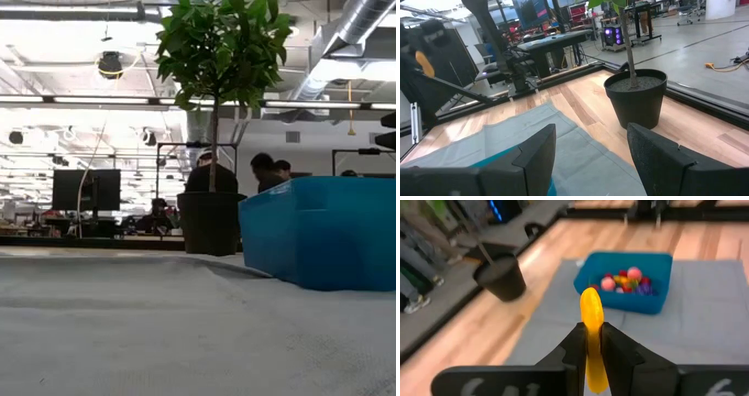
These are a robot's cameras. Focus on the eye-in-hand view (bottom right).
With respect to the gripper tips, the lateral displacement of the yellow banana at pixel <591, 317> is 0.1 centimeters left.
According to the wrist camera, the yellow banana at pixel <591, 317> sits relative to the claw's center line at 1.1 centimeters up.
In this image, the depth of the yellow banana at pixel <591, 317> is roughly 10.3 centimeters.
